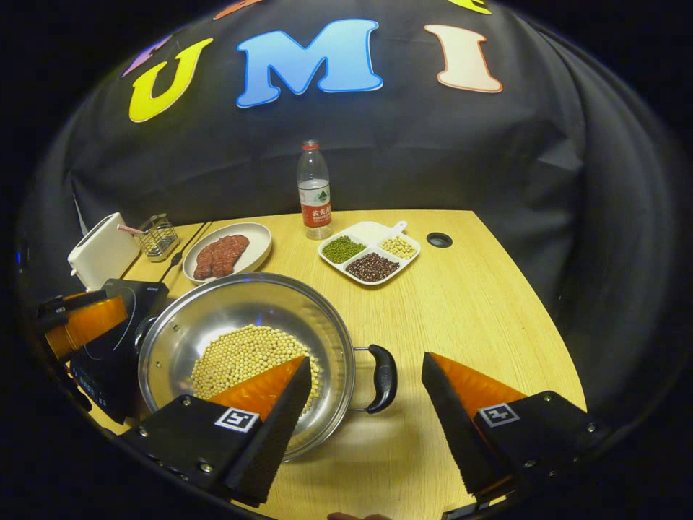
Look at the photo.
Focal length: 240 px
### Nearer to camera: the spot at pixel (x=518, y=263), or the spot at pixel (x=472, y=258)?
spot at pixel (x=472, y=258)

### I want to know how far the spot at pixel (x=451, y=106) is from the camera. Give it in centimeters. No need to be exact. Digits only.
37

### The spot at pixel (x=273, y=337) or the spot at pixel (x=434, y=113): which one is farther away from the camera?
spot at pixel (x=434, y=113)

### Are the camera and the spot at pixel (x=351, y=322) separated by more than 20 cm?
yes

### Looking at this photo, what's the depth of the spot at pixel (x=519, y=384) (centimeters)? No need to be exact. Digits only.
18

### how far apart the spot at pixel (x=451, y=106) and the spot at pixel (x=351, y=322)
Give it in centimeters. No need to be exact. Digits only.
54

